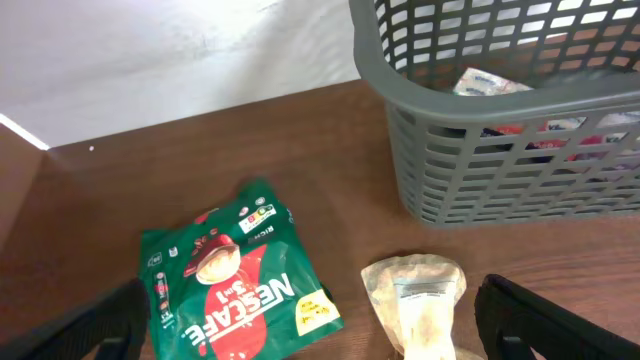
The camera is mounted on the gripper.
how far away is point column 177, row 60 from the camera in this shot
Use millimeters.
535 millimeters
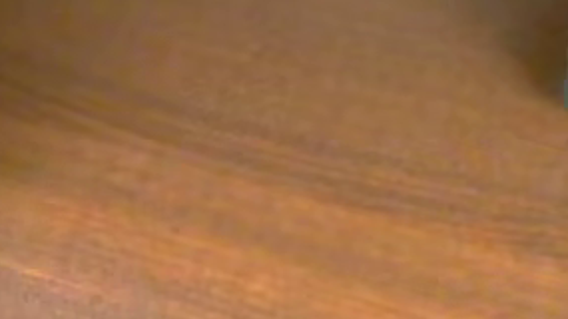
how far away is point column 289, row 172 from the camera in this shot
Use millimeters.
433 millimeters
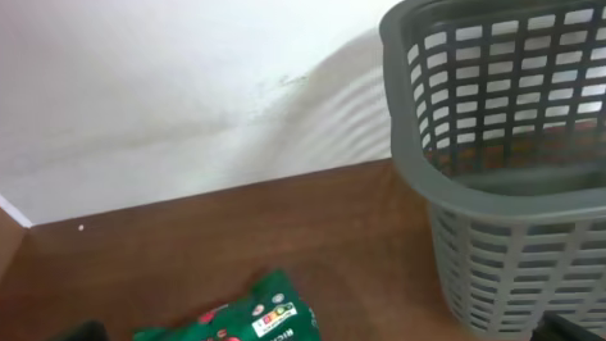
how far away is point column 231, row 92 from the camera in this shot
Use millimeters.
588 millimeters
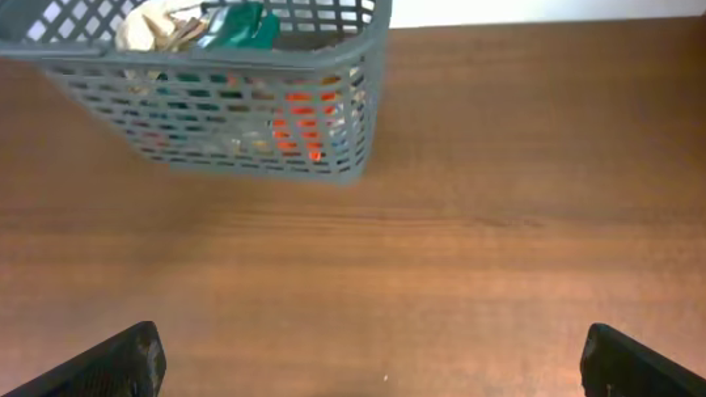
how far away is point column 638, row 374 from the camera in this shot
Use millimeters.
74 millimeters
